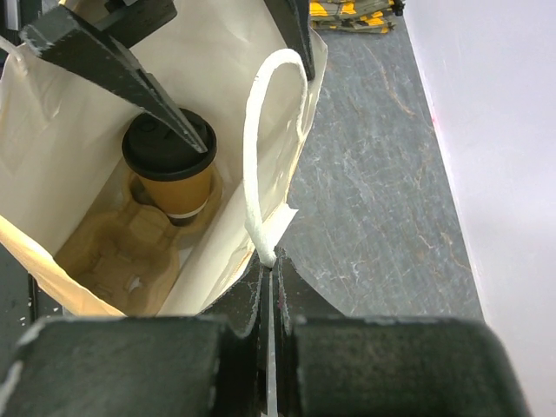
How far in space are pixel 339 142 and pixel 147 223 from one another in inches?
14.35

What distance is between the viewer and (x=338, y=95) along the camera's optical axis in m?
0.621

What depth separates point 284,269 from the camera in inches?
4.54

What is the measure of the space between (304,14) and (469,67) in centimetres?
63.4

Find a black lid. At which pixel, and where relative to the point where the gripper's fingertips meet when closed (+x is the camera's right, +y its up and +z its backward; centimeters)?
[167, 143], offset (-9.1, 7.7, -14.1)

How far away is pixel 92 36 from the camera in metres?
0.138

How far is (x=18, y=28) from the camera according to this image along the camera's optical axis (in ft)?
1.308

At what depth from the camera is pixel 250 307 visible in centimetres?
8.4

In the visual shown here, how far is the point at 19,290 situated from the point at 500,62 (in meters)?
0.820

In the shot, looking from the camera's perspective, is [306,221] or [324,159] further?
[324,159]

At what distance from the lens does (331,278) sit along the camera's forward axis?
523 mm

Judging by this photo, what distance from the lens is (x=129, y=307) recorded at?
0.346 meters

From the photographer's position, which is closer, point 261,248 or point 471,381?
point 471,381

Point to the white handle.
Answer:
[251,165]

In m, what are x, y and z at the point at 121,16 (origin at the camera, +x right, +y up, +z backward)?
(-0.080, 0.099, -0.172)

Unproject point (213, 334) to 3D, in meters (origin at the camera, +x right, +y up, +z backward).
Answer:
(-0.006, -0.013, -0.034)

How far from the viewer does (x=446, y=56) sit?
0.716 meters

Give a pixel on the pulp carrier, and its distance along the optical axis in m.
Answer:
(122, 252), 0.361 m

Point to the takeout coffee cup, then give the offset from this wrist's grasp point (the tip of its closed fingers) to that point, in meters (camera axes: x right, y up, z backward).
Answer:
(169,186), offset (-0.094, 0.041, -0.157)

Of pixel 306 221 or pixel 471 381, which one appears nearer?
pixel 471 381

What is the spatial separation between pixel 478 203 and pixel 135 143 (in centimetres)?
66.0
